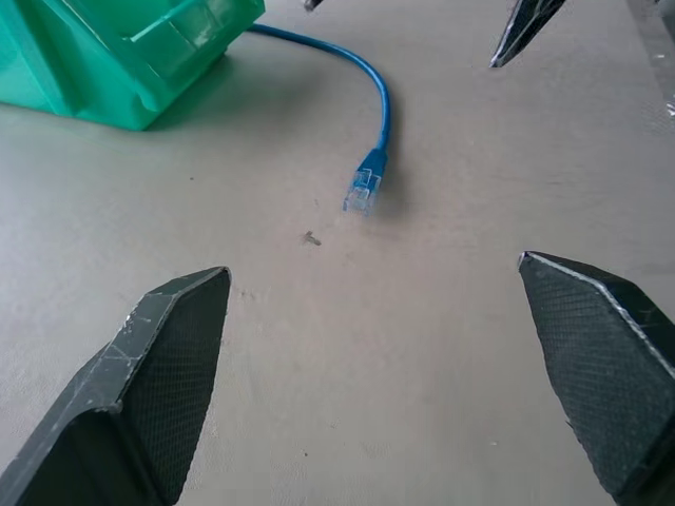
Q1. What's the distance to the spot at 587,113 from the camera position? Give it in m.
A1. About 0.233 m.

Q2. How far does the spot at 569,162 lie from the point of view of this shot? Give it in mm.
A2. About 204 mm from the camera.

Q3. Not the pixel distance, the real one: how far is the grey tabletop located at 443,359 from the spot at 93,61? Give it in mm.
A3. They're about 200 mm apart.

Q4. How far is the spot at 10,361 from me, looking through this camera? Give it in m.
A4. Somewhere near 0.136 m.

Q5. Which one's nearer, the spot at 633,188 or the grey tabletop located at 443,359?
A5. That's the grey tabletop located at 443,359.

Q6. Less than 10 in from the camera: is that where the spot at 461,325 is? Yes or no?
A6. yes

